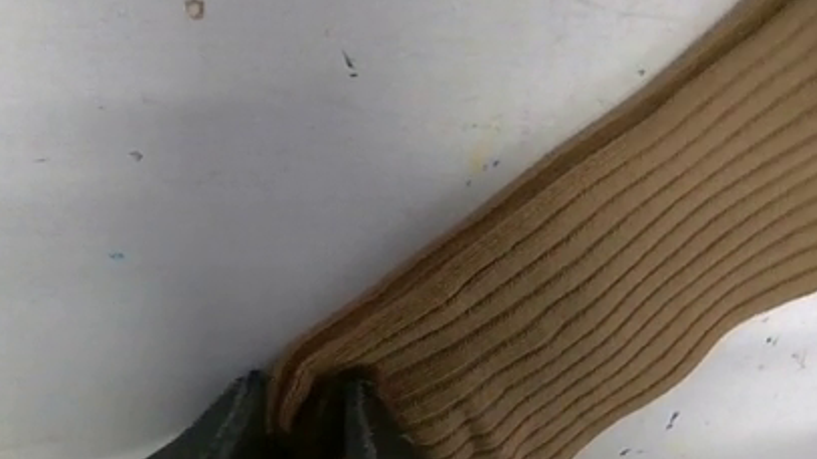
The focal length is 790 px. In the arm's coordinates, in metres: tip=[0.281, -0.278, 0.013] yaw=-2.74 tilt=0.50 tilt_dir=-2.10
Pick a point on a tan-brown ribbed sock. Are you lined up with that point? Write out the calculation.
Tan-brown ribbed sock: pixel (771, 172)
Spot straight below the gripper: (299, 393)
Error right in the image: about 0.103 m
Error up in the image: about 0.030 m
Image right, in the arm's axes = (cos(yaw), sin(yaw)) = (cos(-2.74), sin(-2.74)) = (-0.920, -0.391)
Image up, in the arm's axes = (-sin(yaw), cos(yaw)) = (0.391, -0.920)
Move = error right * image right + error up * image up = 0.103 * (-0.920, -0.391) + 0.030 * (0.391, -0.920) = (-0.083, -0.068) m
Goal = tip + move = (0.281, -0.278) + (-0.083, -0.068) = (0.198, -0.346) m
Distance to move = sqrt((-0.083)^2 + (-0.068)^2) = 0.107 m
Lined up (within 0.02 m)? 0.107 >= 0.02, so no
